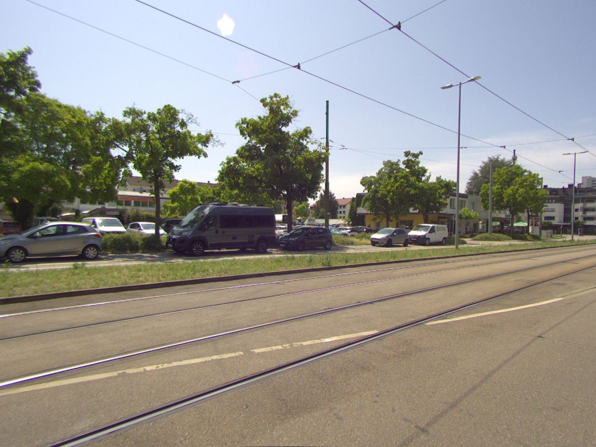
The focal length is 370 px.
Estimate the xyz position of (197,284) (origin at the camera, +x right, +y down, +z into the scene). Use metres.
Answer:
(-2.39, 1.38, 8.63)

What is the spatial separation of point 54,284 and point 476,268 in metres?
13.1

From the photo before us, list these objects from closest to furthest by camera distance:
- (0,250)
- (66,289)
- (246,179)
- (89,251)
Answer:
(66,289) → (0,250) → (89,251) → (246,179)

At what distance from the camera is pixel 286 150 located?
2842 cm

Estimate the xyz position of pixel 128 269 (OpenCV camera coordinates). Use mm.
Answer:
(-4273, 1103, 9116)

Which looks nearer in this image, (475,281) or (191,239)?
(475,281)

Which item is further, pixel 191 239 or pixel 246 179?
pixel 246 179

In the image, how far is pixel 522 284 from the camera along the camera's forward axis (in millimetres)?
10317

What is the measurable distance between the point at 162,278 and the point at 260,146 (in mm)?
16555

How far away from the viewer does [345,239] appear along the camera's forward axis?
1168 inches

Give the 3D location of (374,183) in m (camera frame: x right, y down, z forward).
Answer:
(9.31, -4.78, 45.38)

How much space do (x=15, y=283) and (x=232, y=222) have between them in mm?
12718

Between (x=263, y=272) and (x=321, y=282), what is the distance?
1.89m

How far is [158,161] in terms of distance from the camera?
1834 centimetres

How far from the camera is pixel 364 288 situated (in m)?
8.78

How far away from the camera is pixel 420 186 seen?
3722 centimetres

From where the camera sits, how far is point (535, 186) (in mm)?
62657

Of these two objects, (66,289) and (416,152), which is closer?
(66,289)

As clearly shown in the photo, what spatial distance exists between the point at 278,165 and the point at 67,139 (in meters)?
22.2

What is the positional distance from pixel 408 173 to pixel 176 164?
27805 millimetres

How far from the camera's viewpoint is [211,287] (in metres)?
8.33

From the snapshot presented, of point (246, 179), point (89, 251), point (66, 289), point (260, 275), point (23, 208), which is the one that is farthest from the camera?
point (23, 208)

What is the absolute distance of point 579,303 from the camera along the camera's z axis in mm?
7681
